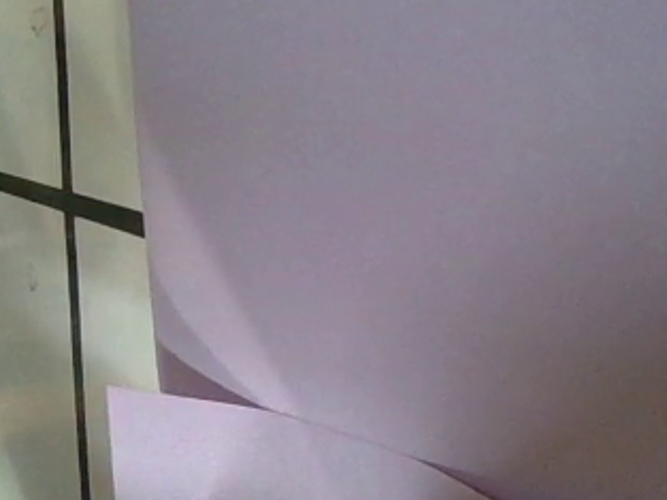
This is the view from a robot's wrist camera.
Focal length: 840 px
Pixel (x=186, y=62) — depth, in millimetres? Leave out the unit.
115
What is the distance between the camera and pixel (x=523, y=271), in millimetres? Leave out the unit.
77
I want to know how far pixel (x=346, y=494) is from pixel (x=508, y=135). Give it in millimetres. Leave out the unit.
49
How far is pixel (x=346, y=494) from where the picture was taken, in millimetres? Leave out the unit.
100
